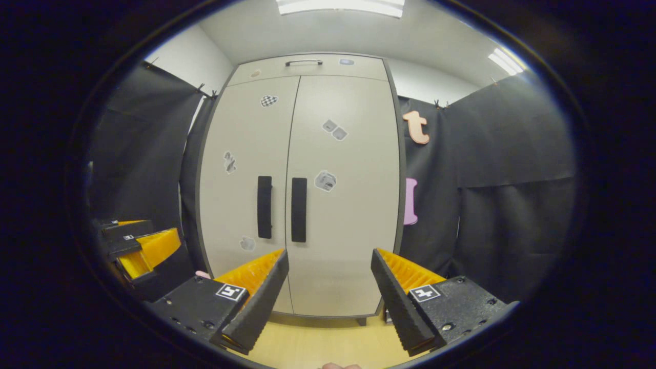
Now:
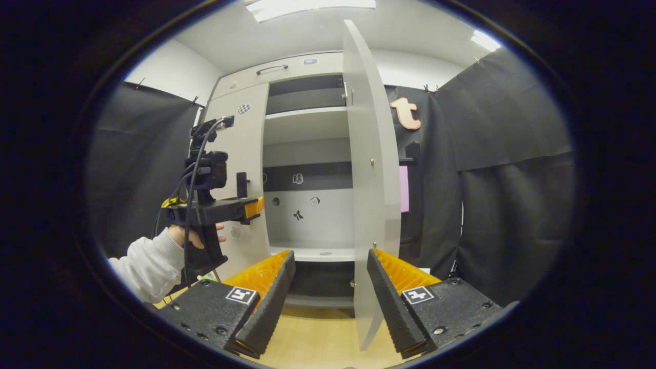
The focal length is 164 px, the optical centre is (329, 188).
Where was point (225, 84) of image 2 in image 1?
[245, 71]
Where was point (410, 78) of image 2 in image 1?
[424, 91]
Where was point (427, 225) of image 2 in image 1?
[425, 238]
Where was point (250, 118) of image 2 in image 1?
[276, 111]
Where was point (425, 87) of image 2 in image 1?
[436, 102]
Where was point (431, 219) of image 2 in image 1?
[429, 232]
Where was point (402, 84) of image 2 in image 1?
[415, 97]
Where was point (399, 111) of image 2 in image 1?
[410, 124]
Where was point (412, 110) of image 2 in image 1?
[422, 125]
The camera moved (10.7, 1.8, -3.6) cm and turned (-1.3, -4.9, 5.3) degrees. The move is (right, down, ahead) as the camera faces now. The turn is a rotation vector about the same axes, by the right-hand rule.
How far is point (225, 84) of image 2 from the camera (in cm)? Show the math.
In image 1: (245, 71)
Lens distortion: too large to triangulate
Depth by eye ≈ 40.7 cm
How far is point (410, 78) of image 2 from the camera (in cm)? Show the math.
In image 1: (424, 91)
Lens distortion: too large to triangulate
Depth by eye ≈ 90.5 cm
